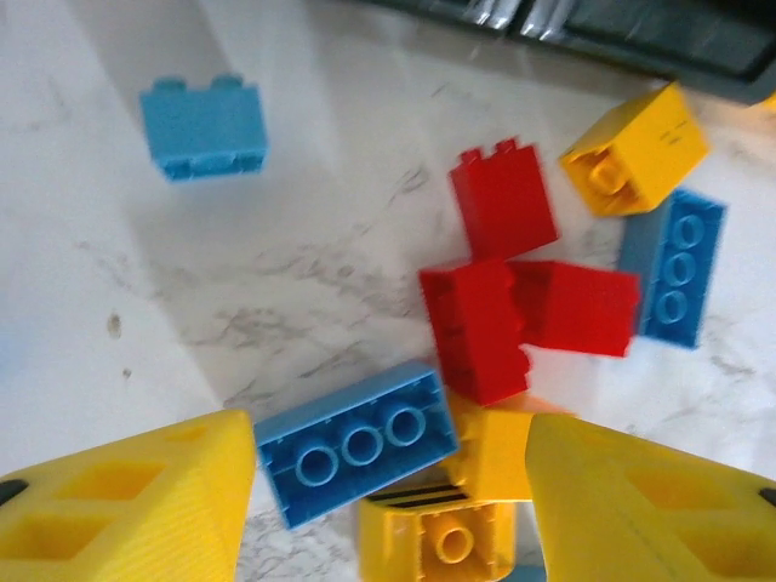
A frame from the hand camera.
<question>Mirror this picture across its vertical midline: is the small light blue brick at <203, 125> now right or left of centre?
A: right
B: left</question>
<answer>A</answer>
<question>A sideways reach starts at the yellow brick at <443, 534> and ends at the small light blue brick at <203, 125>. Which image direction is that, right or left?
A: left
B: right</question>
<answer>A</answer>
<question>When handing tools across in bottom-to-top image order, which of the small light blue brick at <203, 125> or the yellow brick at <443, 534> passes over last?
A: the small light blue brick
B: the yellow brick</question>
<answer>A</answer>
